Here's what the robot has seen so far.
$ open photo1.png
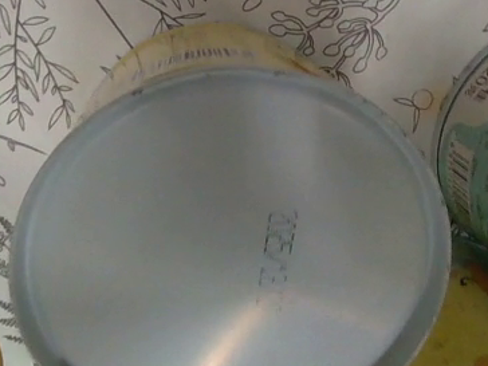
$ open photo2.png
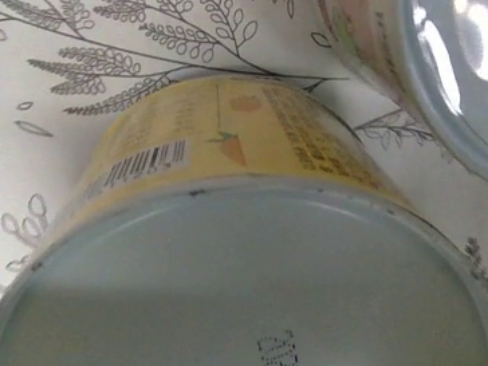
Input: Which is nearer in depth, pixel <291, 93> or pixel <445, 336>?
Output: pixel <445, 336>
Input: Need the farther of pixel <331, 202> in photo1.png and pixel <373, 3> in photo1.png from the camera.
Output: pixel <373, 3> in photo1.png
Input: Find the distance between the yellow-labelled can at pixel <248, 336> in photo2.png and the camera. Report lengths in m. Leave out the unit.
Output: 0.072
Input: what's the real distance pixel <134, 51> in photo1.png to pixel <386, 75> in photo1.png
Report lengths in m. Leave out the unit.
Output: 0.068
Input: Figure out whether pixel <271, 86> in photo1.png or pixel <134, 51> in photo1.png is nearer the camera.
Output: pixel <271, 86> in photo1.png
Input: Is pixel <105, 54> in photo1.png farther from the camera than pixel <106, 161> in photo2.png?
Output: Yes.
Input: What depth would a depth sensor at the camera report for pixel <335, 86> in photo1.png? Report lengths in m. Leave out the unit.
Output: 0.080
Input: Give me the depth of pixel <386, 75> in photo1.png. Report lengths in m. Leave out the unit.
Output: 0.142
